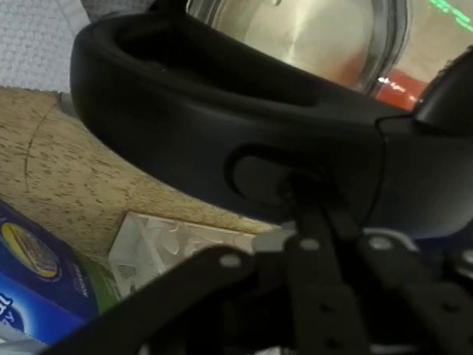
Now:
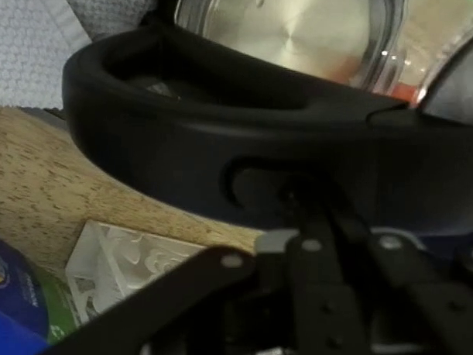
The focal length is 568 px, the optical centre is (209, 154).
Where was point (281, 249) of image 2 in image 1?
on the gripper
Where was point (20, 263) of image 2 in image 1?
[68, 255]
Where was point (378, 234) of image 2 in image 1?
on the gripper
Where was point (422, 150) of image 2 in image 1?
moved
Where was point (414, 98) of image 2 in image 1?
moved
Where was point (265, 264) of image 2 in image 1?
on the gripper
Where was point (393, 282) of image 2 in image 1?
on the gripper
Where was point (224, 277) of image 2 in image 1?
on the gripper
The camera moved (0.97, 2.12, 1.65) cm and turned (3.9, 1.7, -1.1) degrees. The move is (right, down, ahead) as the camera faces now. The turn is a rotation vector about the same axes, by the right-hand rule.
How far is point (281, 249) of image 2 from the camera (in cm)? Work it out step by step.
In image 1: it moves with the camera, so can't triangulate
Depth by eye: about 12.8 cm
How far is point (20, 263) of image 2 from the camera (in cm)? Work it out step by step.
In image 1: (68, 255)
Lens distortion: small
Without the rotation = (68, 255) rotated by (-3.9, -1.7, 1.1) degrees = (45, 293)
Shift in y = 293 - 263 = 30 px
Pixels from centre = 293 - 154 = 139 px
Depth = (focal length * move down - pixels from centre * move ahead) / shift = (568 * 2.12 - 139 * 1.65) / 30 = (1204.16 - 229.35) / 30 = 974.81 / 30 = 32.5 cm
